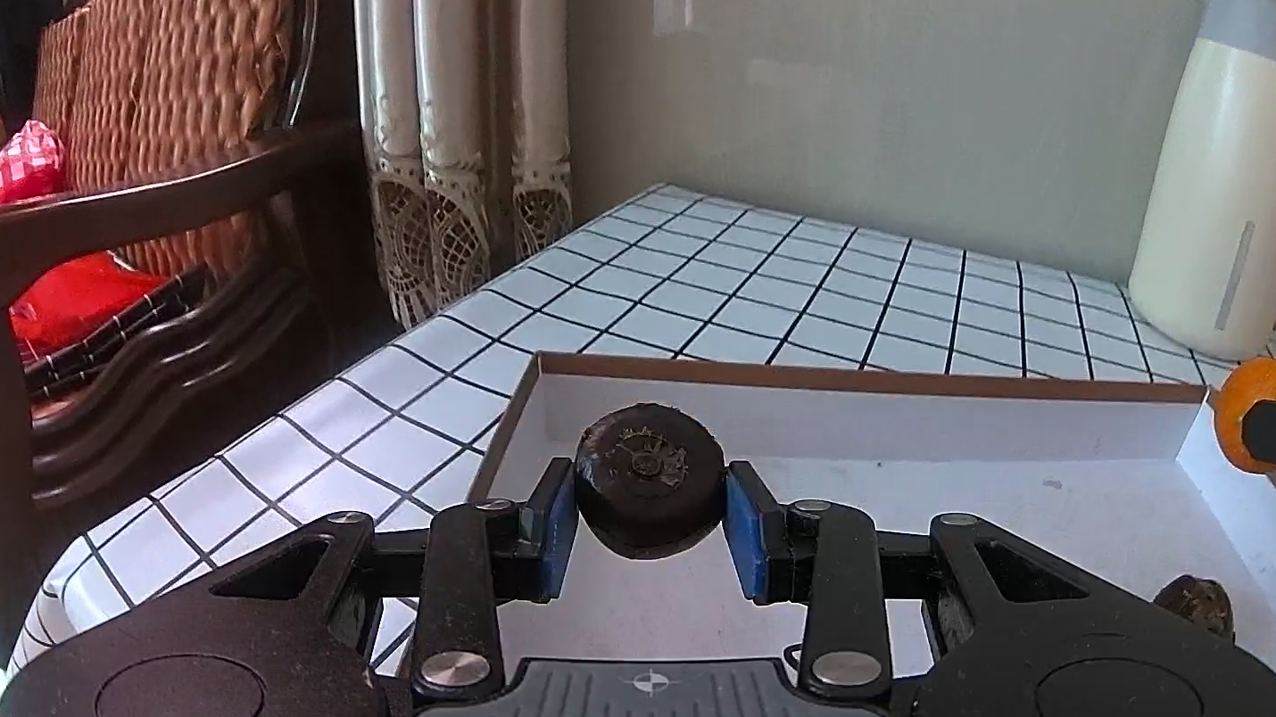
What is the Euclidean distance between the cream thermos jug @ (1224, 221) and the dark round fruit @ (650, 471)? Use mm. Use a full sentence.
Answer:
Taking depth into account, the cream thermos jug @ (1224, 221) and the dark round fruit @ (650, 471) are 439 mm apart.
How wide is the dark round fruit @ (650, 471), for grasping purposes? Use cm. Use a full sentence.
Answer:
The estimated width of the dark round fruit @ (650, 471) is 3.0 cm.
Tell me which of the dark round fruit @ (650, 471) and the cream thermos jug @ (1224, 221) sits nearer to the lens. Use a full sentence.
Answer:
Of the two, the dark round fruit @ (650, 471) and the cream thermos jug @ (1224, 221), the one nearest the camera is the dark round fruit.
